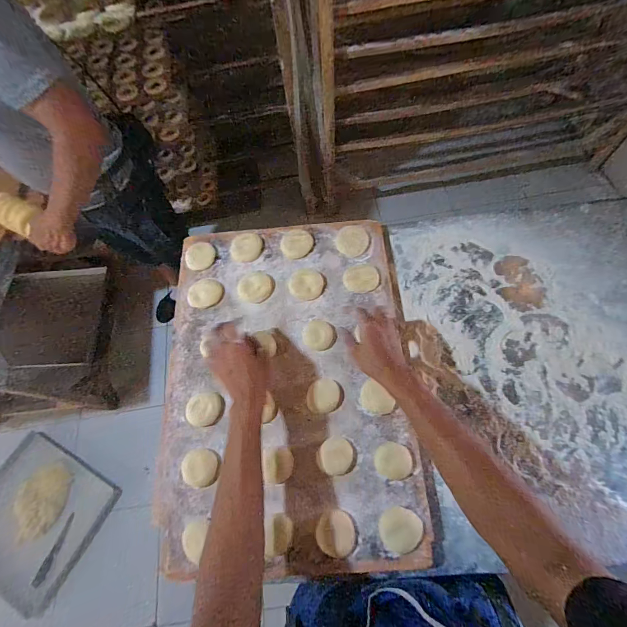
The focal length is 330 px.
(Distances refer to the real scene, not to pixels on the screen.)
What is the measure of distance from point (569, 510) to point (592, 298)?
374mm

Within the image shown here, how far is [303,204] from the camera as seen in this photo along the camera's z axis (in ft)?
5.609

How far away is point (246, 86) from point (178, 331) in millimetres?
1299

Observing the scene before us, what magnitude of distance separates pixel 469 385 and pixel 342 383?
0.226 m

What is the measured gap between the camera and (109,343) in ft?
4.817

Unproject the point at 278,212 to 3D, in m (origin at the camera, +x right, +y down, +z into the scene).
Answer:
(-0.185, -0.528, 1.750)

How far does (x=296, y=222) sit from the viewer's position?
1763 mm

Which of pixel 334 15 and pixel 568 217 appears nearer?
pixel 568 217

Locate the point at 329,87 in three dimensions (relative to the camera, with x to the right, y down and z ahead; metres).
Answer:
(0.060, -0.825, 1.224)

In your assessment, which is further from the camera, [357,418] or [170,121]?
[170,121]

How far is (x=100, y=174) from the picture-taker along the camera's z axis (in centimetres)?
82.4

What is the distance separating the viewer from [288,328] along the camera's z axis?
2.063 ft

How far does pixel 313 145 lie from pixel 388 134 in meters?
0.319

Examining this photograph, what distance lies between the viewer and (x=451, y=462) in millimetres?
421

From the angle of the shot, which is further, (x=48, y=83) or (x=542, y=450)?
(x=48, y=83)

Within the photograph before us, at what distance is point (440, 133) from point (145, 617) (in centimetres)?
242.8

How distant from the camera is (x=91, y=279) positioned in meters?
1.359

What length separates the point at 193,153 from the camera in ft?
4.875

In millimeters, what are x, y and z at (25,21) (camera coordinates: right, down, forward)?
(-534, -542, 622)

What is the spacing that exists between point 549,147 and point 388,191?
62.0 cm

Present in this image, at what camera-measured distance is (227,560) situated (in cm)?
38.7

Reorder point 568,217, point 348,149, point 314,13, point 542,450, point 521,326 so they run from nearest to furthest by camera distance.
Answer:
point 542,450 → point 521,326 → point 568,217 → point 314,13 → point 348,149

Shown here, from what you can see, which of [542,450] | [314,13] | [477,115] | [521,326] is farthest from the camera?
[477,115]
